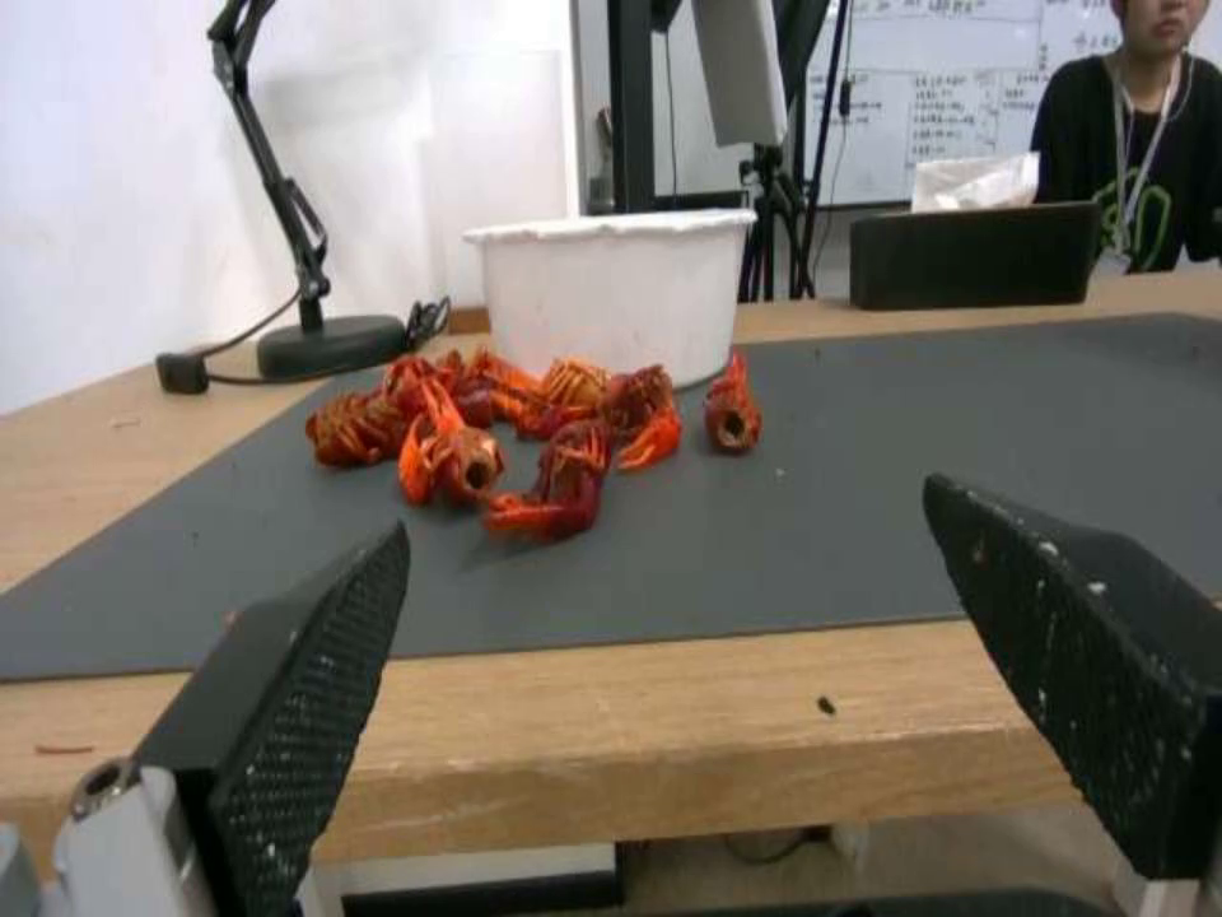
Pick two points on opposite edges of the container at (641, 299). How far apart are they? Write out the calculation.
True size ≈ 18.2 cm
Endpoints: (487, 308), (737, 295)
Size in pixels = sqrt((737 - 487)^2 + (308 - 295)^2) = 250 px
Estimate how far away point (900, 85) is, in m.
2.507
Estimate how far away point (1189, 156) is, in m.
1.664
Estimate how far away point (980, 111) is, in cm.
253.6
